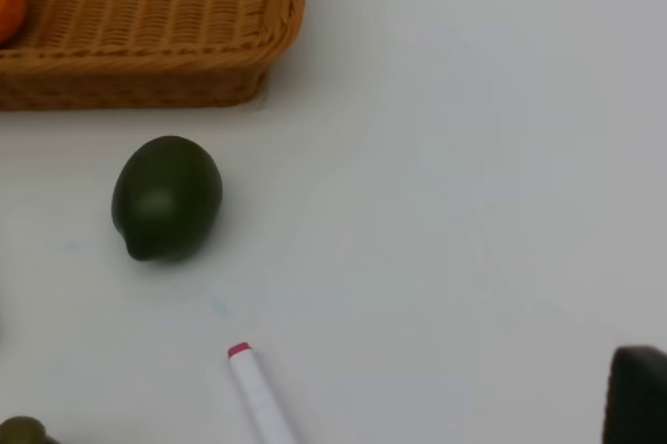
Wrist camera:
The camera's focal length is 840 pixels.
The up/down move of the end effector in its own frame that lines it up with the marker at pixel [277, 428] is 181 millimeters down.
The marker at pixel [277, 428] lies ahead of the gripper tips, along the gripper axis, by 213 millimeters.
